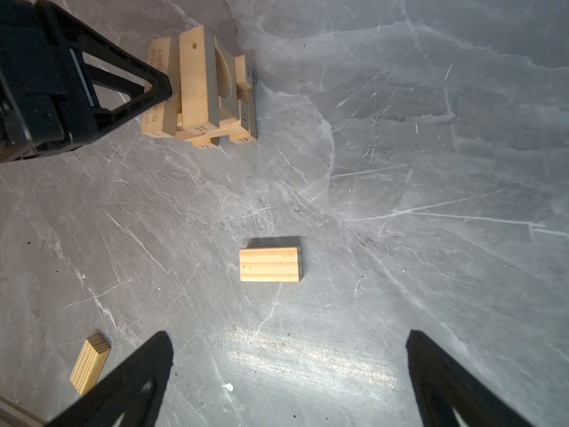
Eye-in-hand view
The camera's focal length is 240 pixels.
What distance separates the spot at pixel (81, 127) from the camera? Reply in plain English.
The camera is 5.3 inches from the spot at pixel (81, 127).
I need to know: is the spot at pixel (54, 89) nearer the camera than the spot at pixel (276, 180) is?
yes
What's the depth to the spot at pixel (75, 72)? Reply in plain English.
Maybe 5.2 inches.
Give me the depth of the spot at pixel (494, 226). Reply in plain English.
It's roughly 7.0 inches from the lens.
